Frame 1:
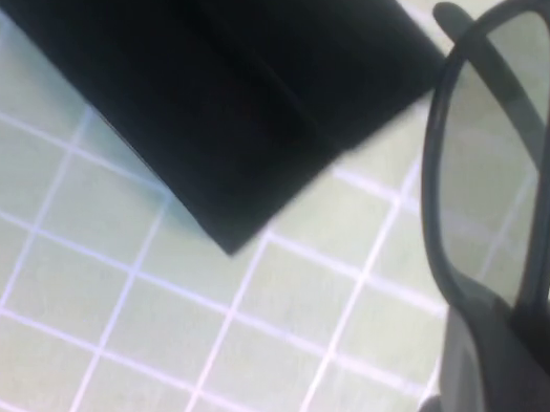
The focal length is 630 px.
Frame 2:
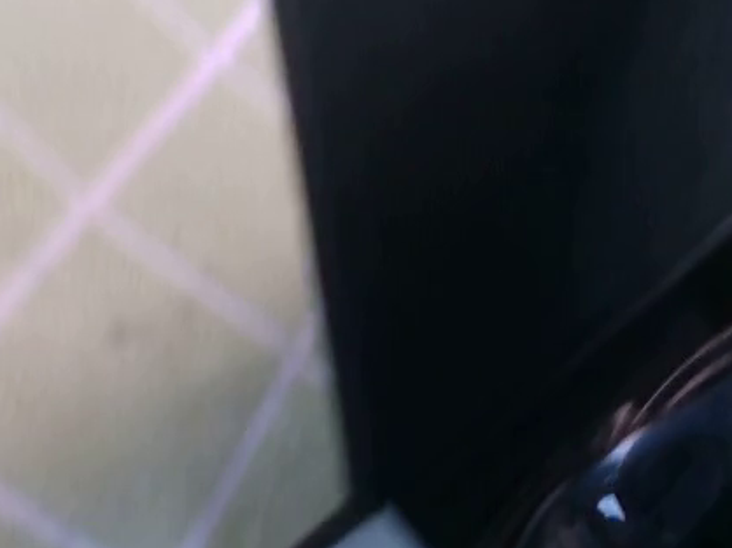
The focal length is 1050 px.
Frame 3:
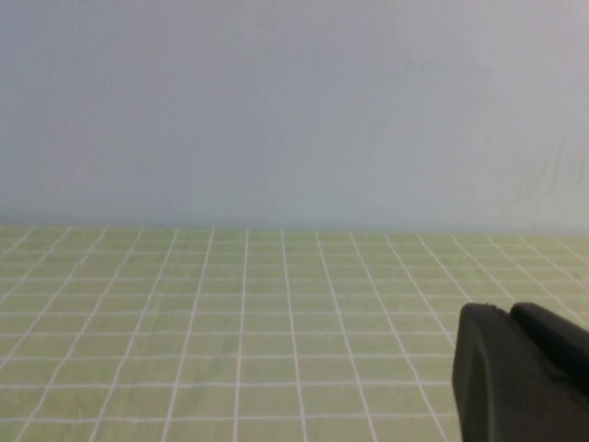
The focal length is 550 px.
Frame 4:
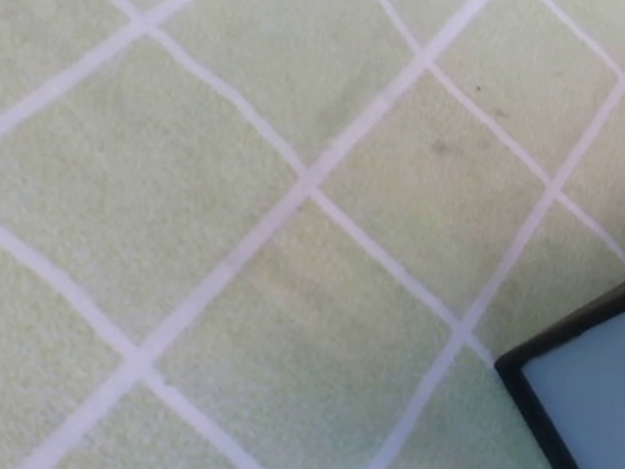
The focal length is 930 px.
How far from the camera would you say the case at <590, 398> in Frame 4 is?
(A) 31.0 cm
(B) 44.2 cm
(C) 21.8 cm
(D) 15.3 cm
D
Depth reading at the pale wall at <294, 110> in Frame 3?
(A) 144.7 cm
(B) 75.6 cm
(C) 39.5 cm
B
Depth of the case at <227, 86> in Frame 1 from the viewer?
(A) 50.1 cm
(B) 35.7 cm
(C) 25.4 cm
C
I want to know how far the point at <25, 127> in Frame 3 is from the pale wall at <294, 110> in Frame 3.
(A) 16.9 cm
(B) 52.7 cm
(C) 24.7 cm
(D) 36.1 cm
D
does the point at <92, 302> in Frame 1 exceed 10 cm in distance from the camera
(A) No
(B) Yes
B
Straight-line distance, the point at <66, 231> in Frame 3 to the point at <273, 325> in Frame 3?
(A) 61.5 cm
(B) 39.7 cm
B
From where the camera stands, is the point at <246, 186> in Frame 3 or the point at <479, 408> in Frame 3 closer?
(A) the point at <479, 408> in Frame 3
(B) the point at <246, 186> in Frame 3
A
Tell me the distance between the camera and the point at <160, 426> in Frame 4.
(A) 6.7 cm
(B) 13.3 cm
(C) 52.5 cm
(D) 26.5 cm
B
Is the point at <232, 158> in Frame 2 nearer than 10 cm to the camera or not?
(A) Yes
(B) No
B
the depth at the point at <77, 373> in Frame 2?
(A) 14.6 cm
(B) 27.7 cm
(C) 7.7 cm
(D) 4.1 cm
A
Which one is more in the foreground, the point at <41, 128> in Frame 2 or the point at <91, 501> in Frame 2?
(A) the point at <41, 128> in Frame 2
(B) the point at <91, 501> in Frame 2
B
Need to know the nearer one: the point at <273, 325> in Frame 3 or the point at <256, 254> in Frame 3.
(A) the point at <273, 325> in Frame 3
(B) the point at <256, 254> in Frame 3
A
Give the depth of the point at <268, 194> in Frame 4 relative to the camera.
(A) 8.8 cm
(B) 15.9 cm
B
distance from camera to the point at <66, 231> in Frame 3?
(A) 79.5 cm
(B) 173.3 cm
A
